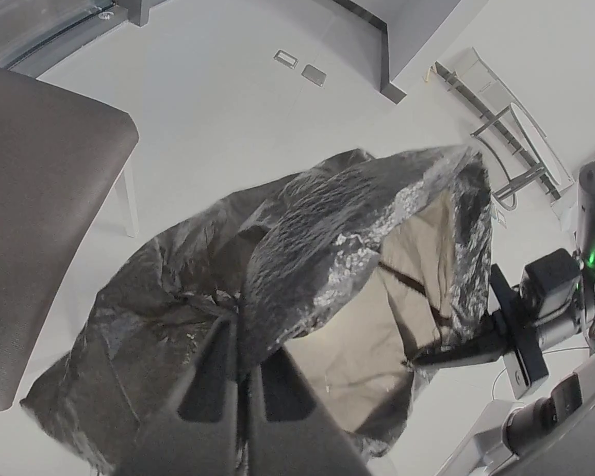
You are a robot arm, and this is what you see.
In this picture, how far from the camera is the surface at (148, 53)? Around 0.792 m.
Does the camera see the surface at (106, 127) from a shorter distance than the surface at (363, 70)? Yes.
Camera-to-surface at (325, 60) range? Around 1.346 m.
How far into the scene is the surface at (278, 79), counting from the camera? Around 1.087 m.
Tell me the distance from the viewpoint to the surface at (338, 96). Around 1.258 m.
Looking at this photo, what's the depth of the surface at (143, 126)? Around 0.713 m.
